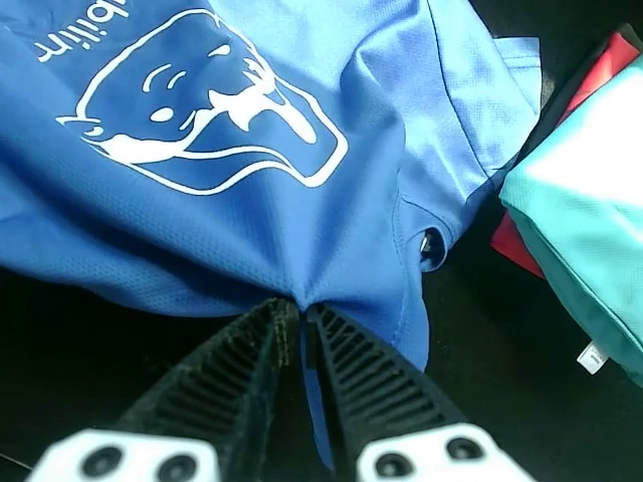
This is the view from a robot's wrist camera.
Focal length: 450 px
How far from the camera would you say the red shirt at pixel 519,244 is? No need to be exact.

Approximately 10 in.

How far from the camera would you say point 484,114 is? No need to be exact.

Approximately 11 in.

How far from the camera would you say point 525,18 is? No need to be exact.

Approximately 12 in.

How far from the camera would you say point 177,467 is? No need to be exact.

Approximately 3 in.

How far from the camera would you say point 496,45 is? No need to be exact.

Approximately 11 in.

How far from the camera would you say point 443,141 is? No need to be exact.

Approximately 10 in.

